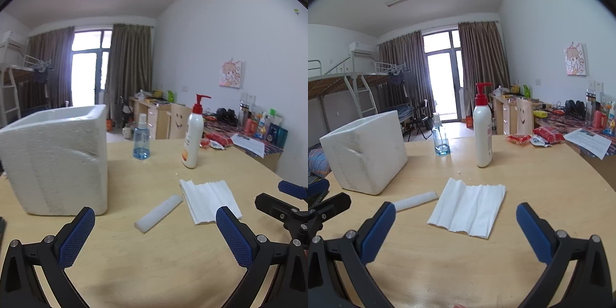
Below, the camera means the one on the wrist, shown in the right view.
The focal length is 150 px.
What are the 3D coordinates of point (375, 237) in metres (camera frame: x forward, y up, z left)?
(0.066, -0.050, 0.052)

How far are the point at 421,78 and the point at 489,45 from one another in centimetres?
188.5

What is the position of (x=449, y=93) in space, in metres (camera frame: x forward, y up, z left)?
(3.554, 1.579, 0.310)

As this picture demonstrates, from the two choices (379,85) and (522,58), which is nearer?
(522,58)

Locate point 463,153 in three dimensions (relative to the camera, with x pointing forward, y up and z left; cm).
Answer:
(43.5, 0.2, -0.3)

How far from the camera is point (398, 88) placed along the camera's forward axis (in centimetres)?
333.8

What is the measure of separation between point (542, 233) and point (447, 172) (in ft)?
0.97

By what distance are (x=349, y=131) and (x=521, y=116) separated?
1013 mm

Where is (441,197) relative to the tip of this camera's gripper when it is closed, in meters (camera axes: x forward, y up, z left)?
(0.129, -0.036, 0.032)

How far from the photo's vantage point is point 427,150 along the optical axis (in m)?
0.49

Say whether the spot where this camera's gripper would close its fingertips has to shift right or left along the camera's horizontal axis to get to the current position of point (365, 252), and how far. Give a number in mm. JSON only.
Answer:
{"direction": "left", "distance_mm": 47}

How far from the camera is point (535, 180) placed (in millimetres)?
287

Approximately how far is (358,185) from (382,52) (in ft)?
14.38

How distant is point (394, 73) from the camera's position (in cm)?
235.0

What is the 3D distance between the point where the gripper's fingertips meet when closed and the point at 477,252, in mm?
98

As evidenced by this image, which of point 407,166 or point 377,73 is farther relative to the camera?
point 377,73

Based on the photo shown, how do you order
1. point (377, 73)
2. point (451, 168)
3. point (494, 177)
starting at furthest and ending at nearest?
1. point (377, 73)
2. point (451, 168)
3. point (494, 177)

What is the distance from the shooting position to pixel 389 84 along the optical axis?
3.29 meters

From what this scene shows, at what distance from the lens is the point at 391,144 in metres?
0.34

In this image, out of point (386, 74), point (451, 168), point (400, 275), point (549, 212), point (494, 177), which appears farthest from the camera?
point (386, 74)

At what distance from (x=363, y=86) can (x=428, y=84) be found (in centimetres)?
162.0

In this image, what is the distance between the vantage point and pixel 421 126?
325.6 cm

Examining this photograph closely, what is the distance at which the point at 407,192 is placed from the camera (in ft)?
0.96

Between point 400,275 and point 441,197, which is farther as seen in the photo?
point 441,197

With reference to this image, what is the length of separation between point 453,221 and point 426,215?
53mm

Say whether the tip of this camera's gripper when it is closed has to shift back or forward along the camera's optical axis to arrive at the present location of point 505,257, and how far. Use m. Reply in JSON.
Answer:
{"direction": "forward", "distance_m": 0.021}

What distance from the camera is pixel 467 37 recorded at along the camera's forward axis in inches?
105.98
